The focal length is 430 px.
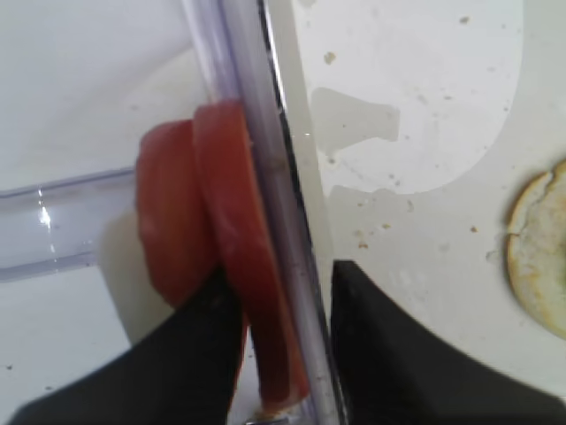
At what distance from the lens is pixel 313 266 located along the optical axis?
17.2cm

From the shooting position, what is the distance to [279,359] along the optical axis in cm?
11.4

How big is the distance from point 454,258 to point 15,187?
0.552 feet

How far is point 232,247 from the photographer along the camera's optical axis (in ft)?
0.323

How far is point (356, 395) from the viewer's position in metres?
0.090

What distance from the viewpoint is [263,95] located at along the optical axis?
0.148 metres

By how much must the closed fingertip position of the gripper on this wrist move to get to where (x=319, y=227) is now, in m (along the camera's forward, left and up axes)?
(0.045, -0.013, 0.014)

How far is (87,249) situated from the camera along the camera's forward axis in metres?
0.169

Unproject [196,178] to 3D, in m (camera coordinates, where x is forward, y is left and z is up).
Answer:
(0.100, 0.020, 0.003)

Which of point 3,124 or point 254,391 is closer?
point 3,124

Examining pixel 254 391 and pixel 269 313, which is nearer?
pixel 269 313

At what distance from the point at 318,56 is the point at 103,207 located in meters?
0.095

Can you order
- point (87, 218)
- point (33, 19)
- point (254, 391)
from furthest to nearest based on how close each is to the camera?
point (254, 391) → point (87, 218) → point (33, 19)

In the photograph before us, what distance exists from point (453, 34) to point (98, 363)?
19.1 centimetres

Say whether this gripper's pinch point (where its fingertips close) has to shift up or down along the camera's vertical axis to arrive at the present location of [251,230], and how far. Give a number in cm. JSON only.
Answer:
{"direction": "up", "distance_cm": 1.9}

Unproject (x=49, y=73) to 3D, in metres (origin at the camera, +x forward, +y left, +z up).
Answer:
(0.143, 0.077, 0.039)

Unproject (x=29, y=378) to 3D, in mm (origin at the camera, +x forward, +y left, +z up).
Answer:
(192, 112, -82)

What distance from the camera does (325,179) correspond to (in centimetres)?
15.9

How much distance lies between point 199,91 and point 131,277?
2.75 inches

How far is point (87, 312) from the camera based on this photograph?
18.0 centimetres

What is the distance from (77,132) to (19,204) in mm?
37

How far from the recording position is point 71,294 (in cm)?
17.6

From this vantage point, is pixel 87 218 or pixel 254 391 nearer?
pixel 87 218

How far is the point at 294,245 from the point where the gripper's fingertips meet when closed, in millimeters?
48

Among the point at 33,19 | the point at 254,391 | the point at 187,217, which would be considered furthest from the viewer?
the point at 254,391

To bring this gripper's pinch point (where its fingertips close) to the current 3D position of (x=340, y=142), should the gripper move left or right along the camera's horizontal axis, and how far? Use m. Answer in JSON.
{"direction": "right", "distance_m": 0.019}

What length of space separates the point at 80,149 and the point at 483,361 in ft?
0.622
